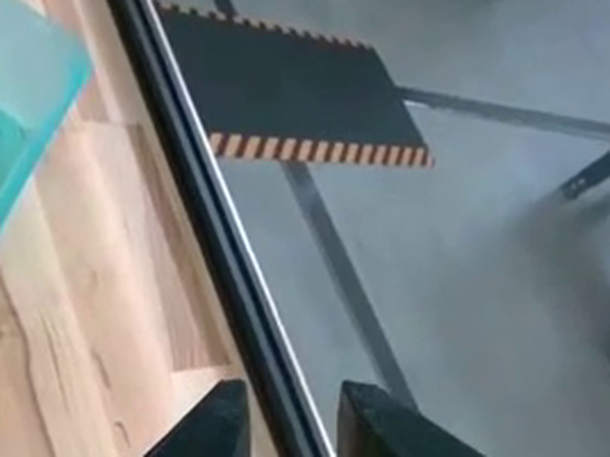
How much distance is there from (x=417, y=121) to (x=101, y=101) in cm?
227.4

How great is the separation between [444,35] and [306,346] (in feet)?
6.294

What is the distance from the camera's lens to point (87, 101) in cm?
47.1

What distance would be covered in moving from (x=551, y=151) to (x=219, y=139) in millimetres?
1775

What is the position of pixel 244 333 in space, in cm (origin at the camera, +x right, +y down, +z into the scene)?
(-3.7, 6.3, 43.7)

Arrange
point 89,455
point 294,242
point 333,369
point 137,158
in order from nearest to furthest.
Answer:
point 89,455 < point 137,158 < point 333,369 < point 294,242

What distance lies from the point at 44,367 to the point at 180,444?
0.983 ft

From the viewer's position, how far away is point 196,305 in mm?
435

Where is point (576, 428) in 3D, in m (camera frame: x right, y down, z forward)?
(0.810, 0.604, 2.253)

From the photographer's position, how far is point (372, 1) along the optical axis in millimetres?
3004

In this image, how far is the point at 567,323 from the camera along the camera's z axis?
8.351 ft

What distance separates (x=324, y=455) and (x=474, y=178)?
2.377 metres

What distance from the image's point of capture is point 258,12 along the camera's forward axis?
96.25 inches

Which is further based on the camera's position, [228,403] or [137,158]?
[137,158]

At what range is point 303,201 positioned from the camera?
2.037 meters

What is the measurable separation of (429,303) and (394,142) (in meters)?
0.586

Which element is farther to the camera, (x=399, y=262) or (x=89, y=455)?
(x=399, y=262)

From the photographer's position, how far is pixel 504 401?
2.102m

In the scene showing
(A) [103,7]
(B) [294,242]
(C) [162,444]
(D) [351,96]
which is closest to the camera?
(C) [162,444]

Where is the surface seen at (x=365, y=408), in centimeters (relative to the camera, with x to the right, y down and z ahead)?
(0.8, 2.3, 9.4)

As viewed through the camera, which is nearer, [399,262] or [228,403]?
[228,403]

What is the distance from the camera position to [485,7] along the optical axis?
365.1cm

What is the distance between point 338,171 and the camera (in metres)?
2.217
